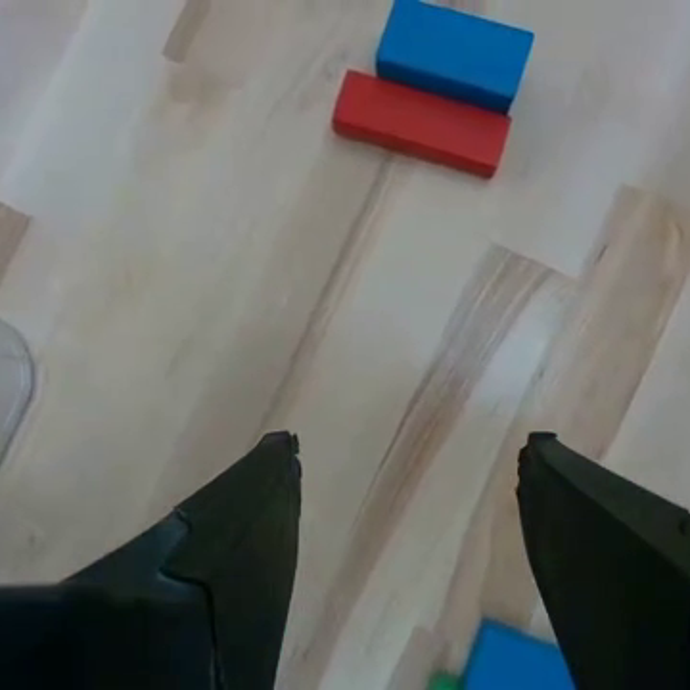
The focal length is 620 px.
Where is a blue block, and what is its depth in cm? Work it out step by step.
Position in the image: (453, 54)
Edge pixels: (384, 34), (522, 74)
Size in the image = √((522 − 384)² + (74 − 34)²) = 144 px
Real size ≈ 5.9 cm
Depth = focal length × real size ÷ size in the image = 620 × 5.9 ÷ 144 = 25.4 cm
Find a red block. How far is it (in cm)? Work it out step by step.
Position in the image: (393, 115)
Edge pixels: (337, 100), (503, 148)
Size in the image = √((503 − 337)² + (148 − 100)²) = 173 px
Real size ≈ 7.4 cm
Depth = focal length × real size ÷ size in the image = 620 × 7.4 ÷ 173 = 26.5 cm
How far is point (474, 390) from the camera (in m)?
0.28
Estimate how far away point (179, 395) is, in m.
0.28
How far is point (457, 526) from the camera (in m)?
0.27
